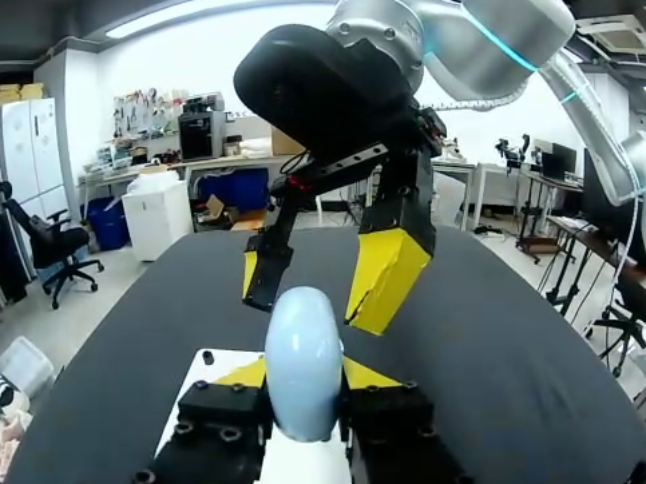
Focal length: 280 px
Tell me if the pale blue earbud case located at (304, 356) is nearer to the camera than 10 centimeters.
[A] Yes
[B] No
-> A
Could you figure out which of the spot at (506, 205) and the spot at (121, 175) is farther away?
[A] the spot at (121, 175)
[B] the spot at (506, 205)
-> B
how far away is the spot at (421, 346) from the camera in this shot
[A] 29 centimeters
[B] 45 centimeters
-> A
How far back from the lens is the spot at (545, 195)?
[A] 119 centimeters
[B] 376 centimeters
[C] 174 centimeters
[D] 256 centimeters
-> D
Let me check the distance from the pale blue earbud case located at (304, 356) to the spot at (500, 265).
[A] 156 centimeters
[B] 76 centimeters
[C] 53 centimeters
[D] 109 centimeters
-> C
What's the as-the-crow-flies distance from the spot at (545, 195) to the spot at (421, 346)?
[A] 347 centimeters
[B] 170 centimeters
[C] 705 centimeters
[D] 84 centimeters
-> A
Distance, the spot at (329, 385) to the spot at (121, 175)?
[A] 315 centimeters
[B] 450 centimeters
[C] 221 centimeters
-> A
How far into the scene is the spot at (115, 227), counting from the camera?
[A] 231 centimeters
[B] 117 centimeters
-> A
